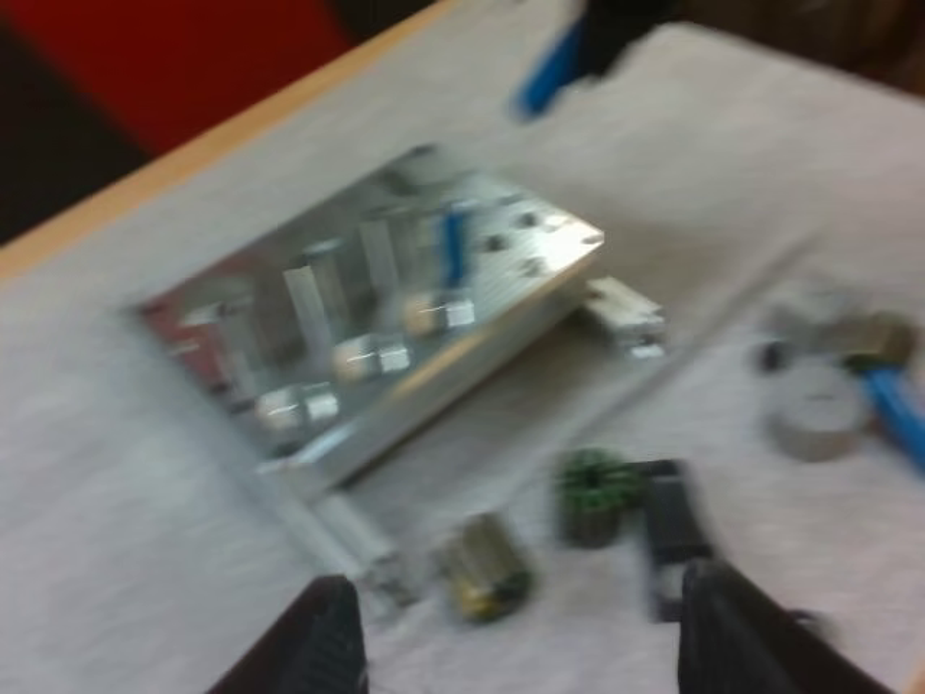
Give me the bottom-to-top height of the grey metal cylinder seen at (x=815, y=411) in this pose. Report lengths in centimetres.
The grey metal cylinder seen at (x=815, y=411) rises 2.8 cm from the table.
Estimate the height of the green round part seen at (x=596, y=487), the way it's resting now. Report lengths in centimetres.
The green round part seen at (x=596, y=487) rises 3.9 cm from the table.
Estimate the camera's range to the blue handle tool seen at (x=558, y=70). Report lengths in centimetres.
Seen from the camera, the blue handle tool seen at (x=558, y=70) lies at a depth of 37.7 cm.
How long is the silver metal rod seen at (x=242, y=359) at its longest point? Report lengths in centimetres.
Measured end to end, the silver metal rod seen at (x=242, y=359) is approximately 5.2 cm.
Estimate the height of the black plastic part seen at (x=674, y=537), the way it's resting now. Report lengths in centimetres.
As it sits, the black plastic part seen at (x=674, y=537) is 1.5 cm tall.
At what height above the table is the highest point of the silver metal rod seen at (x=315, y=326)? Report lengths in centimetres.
Measured up from the table, the highest point of the silver metal rod seen at (x=315, y=326) is at 9.1 cm.
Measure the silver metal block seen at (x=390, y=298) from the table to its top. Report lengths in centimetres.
As it sits, the silver metal block seen at (x=390, y=298) is 9.3 cm tall.
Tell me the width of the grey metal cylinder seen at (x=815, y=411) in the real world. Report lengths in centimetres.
The grey metal cylinder seen at (x=815, y=411) has a width of 5.2 cm.
